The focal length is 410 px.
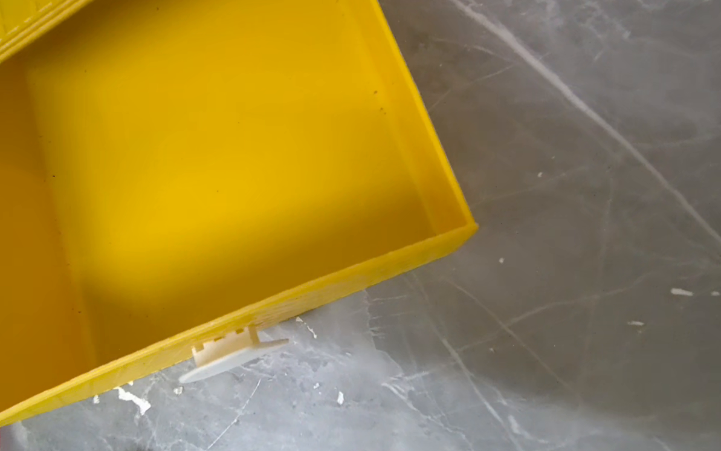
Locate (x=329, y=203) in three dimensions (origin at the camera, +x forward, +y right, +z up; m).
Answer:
(0.181, -0.014, 0.009)

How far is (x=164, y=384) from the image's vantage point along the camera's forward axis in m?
0.178

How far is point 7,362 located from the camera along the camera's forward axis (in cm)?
14.4

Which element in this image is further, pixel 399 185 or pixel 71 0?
pixel 399 185

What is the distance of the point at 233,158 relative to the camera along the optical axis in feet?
0.620

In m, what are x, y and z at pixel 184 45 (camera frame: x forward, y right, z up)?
(0.201, -0.091, 0.086)

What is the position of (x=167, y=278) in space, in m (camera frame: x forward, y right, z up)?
(0.185, -0.094, -0.024)

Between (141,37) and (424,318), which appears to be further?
(141,37)

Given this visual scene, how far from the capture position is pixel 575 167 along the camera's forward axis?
0.566ft

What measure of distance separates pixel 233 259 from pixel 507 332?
0.117m

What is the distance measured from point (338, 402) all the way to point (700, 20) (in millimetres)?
192

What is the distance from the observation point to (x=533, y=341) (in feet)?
0.539

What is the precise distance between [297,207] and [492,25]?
10.8 centimetres

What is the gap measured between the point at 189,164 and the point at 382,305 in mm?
112

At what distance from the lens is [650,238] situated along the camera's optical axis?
165 millimetres

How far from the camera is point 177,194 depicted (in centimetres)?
19.0

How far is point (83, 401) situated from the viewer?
181 mm

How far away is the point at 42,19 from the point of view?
124mm

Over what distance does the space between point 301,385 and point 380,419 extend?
0.035 meters

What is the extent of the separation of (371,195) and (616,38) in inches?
4.21

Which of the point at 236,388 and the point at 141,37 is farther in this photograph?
the point at 141,37

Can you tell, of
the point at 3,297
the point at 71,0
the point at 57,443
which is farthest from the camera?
the point at 57,443

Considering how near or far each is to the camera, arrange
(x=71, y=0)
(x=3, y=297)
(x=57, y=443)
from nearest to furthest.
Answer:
(x=71, y=0) → (x=3, y=297) → (x=57, y=443)
